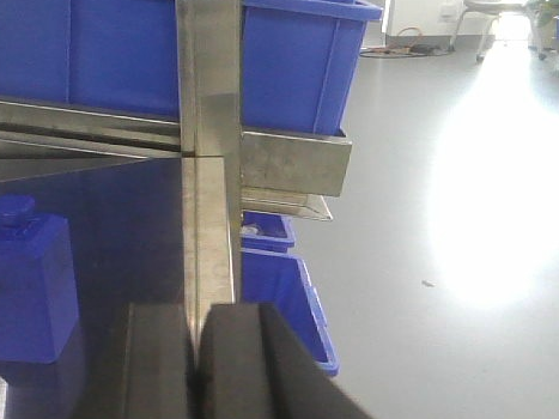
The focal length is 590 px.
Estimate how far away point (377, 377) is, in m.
1.317
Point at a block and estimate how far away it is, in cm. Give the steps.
Pixel: (20, 280)
Opposite edges: (8, 195), (28, 363)
Span in the image = √((28 − 8)² + (363 − 195)²) = 169 px
Actual span ≈ 9.2 cm
Distance = focal length × actual span / span in the image = 590 × 9.2 / 169 = 32.1 cm
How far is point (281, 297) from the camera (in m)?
1.171
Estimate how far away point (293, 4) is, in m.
0.606
